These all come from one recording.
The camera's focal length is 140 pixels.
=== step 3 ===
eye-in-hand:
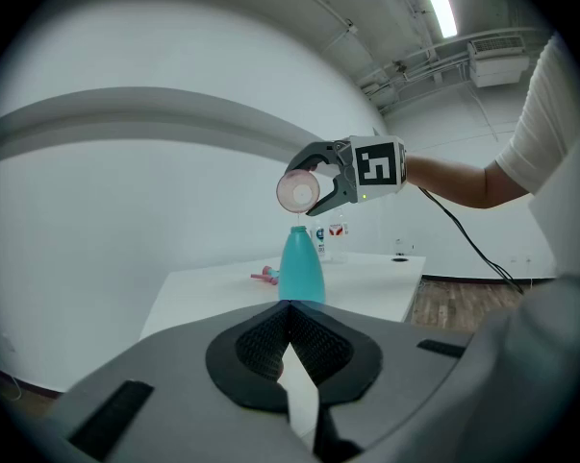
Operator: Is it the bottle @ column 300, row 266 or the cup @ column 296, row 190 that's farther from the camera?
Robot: Checking the bottle @ column 300, row 266 against the cup @ column 296, row 190, the farther from the camera turns out to be the cup.
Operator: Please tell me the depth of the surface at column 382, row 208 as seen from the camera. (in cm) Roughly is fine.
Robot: Along the camera's viewing axis, the surface at column 382, row 208 is 170 cm out.
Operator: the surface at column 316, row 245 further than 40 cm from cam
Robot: Yes
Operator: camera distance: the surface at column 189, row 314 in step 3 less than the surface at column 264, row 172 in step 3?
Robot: Yes
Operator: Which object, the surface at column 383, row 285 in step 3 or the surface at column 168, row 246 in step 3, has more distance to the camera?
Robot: Comparing how far the surface at column 383, row 285 in step 3 and the surface at column 168, row 246 in step 3 are from the camera, the farther is the surface at column 168, row 246 in step 3.
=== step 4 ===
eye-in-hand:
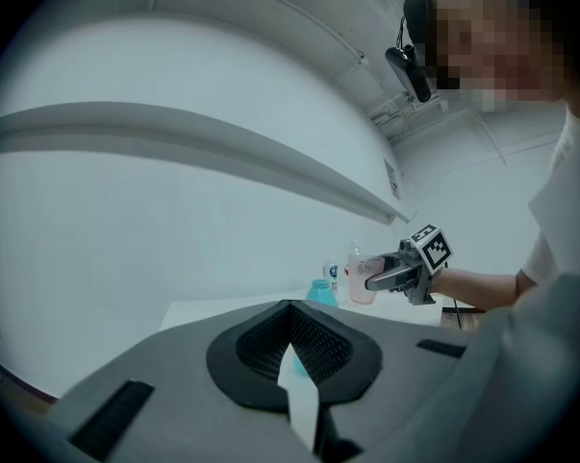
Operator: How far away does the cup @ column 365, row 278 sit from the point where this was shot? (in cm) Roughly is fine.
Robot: The z-distance from the camera to the cup @ column 365, row 278 is 27 cm.
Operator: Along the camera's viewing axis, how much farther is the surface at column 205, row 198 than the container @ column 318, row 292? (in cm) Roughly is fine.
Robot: The depth offset of the surface at column 205, row 198 relative to the container @ column 318, row 292 is 37 cm.
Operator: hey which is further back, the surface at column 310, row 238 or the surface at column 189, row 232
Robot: Given the surface at column 310, row 238 and the surface at column 189, row 232, the farther one from the lens is the surface at column 310, row 238.
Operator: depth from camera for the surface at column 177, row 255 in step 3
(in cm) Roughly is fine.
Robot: As far as I can tell, the surface at column 177, row 255 in step 3 is 50 cm from the camera.
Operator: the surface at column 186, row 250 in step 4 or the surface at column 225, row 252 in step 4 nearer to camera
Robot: Depth-wise, of the surface at column 186, row 250 in step 4 and the surface at column 225, row 252 in step 4, the nearer is the surface at column 186, row 250 in step 4.
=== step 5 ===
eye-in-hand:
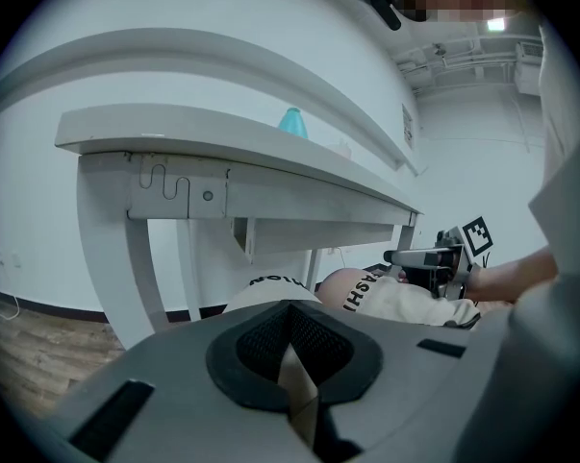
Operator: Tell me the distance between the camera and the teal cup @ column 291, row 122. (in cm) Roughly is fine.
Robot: As far as I can tell, the teal cup @ column 291, row 122 is 23 cm from the camera.
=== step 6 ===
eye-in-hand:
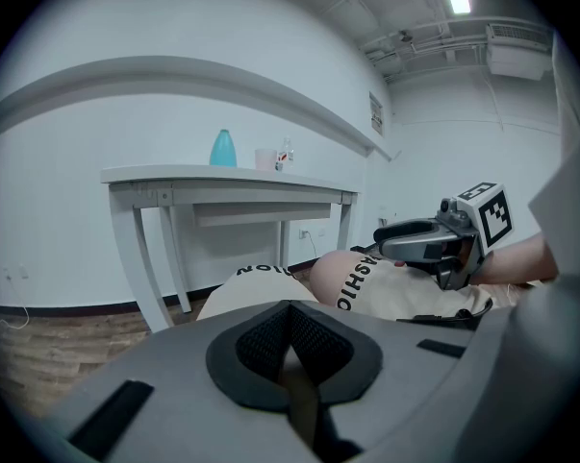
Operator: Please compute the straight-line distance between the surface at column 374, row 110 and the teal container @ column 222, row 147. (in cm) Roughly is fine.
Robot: The distance separating the surface at column 374, row 110 and the teal container @ column 222, row 147 is roughly 212 cm.
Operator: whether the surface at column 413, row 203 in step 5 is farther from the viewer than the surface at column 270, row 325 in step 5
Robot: Yes
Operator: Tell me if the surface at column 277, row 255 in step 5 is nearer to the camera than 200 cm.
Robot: Yes
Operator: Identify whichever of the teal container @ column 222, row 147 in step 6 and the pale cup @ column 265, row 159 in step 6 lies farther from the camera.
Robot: Between the teal container @ column 222, row 147 in step 6 and the pale cup @ column 265, row 159 in step 6, the object deeper in the scene is the pale cup.
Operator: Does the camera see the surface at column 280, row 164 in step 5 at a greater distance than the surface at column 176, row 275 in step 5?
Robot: No
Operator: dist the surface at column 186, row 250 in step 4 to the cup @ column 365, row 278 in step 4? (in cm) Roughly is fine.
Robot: The vector from the surface at column 186, row 250 in step 4 to the cup @ column 365, row 278 in step 4 has a length of 61 cm.
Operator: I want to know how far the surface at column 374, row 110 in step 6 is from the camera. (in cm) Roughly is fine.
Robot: Along the camera's viewing axis, the surface at column 374, row 110 in step 6 is 140 cm out.
